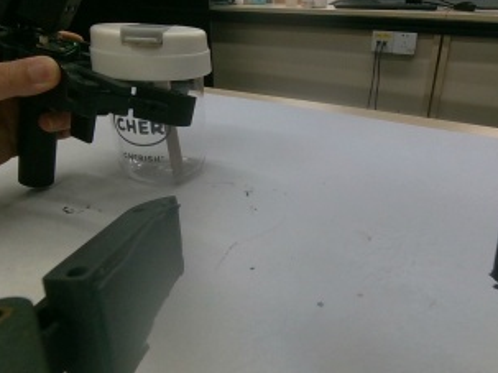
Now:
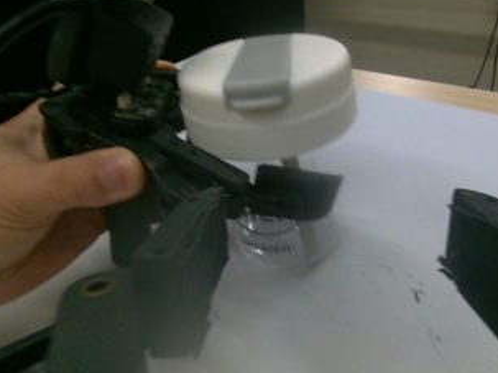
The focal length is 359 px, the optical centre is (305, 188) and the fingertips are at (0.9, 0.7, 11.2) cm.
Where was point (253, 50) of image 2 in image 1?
[146, 24]
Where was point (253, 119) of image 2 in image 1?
[138, 51]
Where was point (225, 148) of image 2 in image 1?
[118, 69]
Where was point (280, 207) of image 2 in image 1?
[152, 109]
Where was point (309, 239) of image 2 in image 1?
[176, 156]
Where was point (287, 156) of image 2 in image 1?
[159, 81]
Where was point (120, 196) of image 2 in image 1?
[42, 86]
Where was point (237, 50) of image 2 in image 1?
[134, 24]
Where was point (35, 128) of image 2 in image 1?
out of view
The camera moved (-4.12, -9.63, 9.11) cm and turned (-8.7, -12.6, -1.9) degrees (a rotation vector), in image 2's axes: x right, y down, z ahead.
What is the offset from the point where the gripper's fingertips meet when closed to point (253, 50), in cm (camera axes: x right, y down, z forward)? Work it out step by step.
Same point in image 1: (146, 24)
Lens distortion: small
Without the rotation = (146, 24) rotated by (8.7, 12.6, 1.9) degrees = (231, -37)
Parallax in y = -37 - 50 = -87 px
Pixels from centre = -37 - 188 = -225 px
Depth = (focal length * move down - pixels from centre * move ahead) / parallax = (359 * (-9.63) - (-225) * 9.11) / (-87) = (-3457.17 - (-2049.75)) / (-87) = -1407.42 / (-87) = 16.2 cm
Right of the camera = (x - centre x) * depth / focal length = (253 - 305) * 16.2 / 359 = -2.3 cm
Down from the camera = (y - centre y) * depth / focal length = (50 - 188) * 16.2 / 359 = -6.2 cm
Offset = (right, down, depth) - fingertips = (-2.3, -6.2, 16.2) - (0.9, 0.7, 11.2) = (-3.2, -6.9, 5.0) cm
Is that point where the fingertips would close? no
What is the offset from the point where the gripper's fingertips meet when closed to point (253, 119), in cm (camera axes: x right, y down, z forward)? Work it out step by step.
Same point in image 1: (138, 51)
Lens distortion: small
Without the rotation = (138, 51) rotated by (8.7, 12.6, 1.9) degrees = (224, -7)
Parallax in y = -7 - 119 = -126 px
Pixels from centre = -7 - 188 = -195 px
Depth = (focal length * move down - pixels from centre * move ahead) / parallax = (359 * (-9.63) - (-195) * 9.11) / (-126) = (-3457.17 - (-1776.45)) / (-126) = -1680.72 / (-126) = 13.3 cm
Right of the camera = (x - centre x) * depth / focal length = (253 - 305) * 13.3 / 359 = -1.9 cm
Down from the camera = (y - centre y) * depth / focal length = (119 - 188) * 13.3 / 359 = -2.6 cm
Offset = (right, down, depth) - fingertips = (-1.9, -2.6, 13.3) - (0.9, 0.7, 11.2) = (-2.8, -3.3, 2.1) cm
Is that point where the fingertips would close? no
